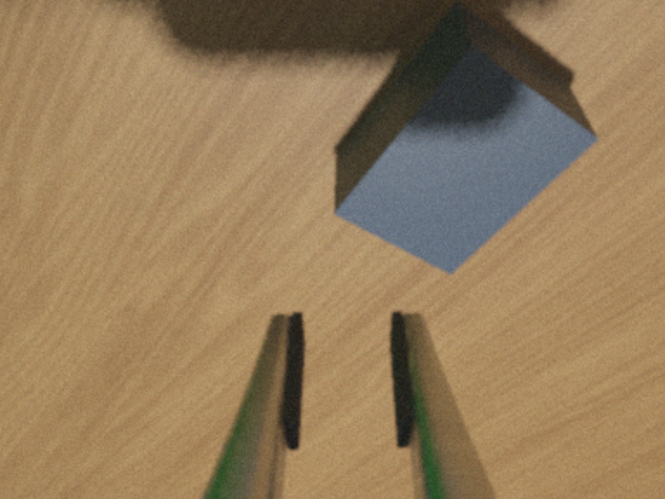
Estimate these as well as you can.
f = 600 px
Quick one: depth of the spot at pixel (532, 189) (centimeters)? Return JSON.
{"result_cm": 16.6}
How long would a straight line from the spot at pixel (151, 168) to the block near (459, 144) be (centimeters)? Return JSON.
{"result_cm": 10.1}
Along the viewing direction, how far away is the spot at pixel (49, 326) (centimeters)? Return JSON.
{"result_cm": 25.3}
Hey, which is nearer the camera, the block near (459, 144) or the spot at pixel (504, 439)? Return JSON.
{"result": "block near (459, 144)"}
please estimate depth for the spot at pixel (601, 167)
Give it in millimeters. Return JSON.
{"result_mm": 194}
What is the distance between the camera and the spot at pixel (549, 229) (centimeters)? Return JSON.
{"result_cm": 21.2}
